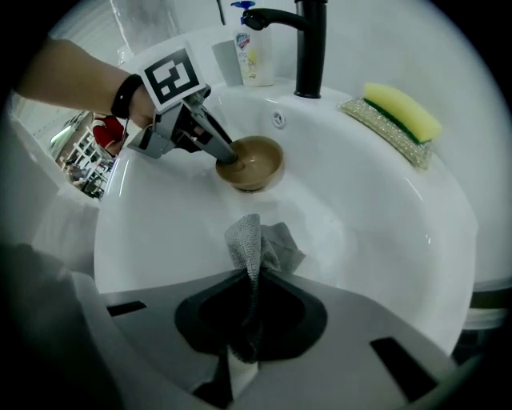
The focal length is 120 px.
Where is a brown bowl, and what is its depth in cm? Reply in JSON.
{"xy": [260, 155], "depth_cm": 22.7}
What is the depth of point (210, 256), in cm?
18.1
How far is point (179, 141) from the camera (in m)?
0.181
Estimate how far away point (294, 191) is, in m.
0.202
